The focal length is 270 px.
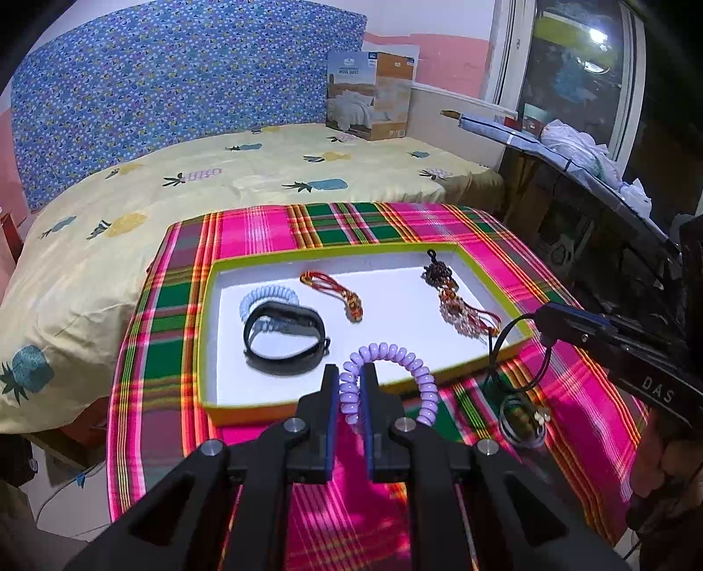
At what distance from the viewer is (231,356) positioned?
19.9 centimetres

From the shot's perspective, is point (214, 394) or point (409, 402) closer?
point (214, 394)

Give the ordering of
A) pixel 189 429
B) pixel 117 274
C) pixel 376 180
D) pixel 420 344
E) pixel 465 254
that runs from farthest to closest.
pixel 376 180 → pixel 117 274 → pixel 465 254 → pixel 420 344 → pixel 189 429

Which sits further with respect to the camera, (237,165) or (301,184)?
(237,165)

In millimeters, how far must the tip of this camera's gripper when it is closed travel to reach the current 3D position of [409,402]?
86

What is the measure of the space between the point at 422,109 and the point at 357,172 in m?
0.874

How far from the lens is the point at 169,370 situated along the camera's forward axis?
179 millimetres

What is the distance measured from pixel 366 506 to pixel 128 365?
0.218m

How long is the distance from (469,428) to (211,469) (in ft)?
0.608

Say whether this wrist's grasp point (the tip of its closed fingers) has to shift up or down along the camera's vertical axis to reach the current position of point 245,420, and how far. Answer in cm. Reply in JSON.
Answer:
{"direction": "down", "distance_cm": 4.2}

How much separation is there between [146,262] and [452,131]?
1453 mm

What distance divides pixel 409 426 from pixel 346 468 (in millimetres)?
104

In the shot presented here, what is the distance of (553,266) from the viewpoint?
1.099 metres

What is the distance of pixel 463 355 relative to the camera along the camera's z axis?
0.225 metres

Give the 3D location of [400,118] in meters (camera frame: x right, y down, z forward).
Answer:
(0.299, -1.029, 1.246)

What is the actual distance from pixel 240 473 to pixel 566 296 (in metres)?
0.457

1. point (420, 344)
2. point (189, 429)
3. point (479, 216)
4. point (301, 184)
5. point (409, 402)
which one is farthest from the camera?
point (301, 184)

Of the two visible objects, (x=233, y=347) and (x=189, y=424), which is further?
(x=233, y=347)

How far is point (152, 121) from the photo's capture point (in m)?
0.758

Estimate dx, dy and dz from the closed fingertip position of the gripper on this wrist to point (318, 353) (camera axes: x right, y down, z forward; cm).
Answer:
(-2.1, 0.4, 6.7)

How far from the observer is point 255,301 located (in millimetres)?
243

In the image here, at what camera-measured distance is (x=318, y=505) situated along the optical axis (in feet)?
0.428

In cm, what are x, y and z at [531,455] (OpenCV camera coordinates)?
(15.1, 12.7, 15.7)

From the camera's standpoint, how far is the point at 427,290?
284 mm

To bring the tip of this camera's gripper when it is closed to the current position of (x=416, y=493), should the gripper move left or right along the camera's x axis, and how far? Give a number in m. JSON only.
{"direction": "right", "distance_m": 0.017}

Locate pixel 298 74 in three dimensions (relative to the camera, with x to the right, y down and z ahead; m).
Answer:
(-0.269, -1.231, 1.058)

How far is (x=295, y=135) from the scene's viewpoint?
113.3 centimetres
